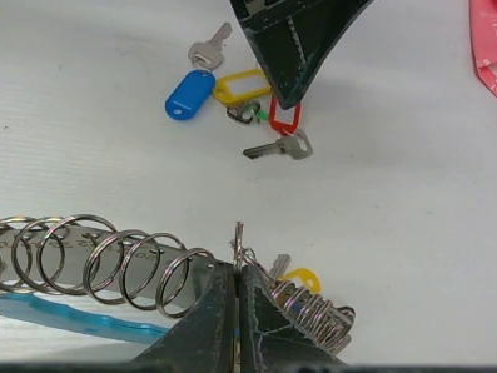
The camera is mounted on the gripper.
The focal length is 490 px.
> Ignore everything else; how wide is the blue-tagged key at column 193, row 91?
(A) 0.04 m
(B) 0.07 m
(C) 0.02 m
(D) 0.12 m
C
